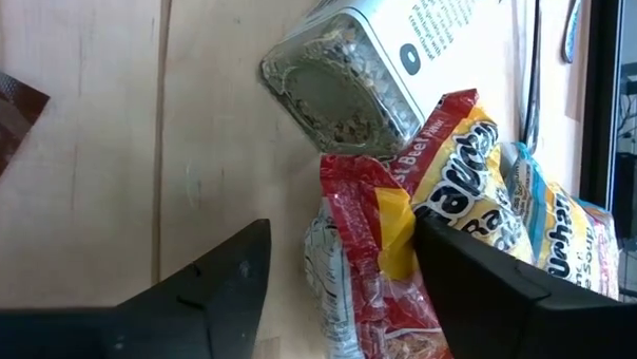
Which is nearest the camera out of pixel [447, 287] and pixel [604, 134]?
pixel [447, 287]

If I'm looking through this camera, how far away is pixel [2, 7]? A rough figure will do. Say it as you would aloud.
eight centimetres

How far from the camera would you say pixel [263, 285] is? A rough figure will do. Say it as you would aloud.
ten centimetres

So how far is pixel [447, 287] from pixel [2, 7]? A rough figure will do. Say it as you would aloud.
thirteen centimetres

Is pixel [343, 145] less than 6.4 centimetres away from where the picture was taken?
no

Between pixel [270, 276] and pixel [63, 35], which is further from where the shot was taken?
pixel [270, 276]

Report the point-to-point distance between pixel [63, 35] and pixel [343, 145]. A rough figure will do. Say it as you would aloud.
nine centimetres

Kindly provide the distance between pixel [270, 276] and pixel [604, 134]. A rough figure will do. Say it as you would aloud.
thirty-three centimetres

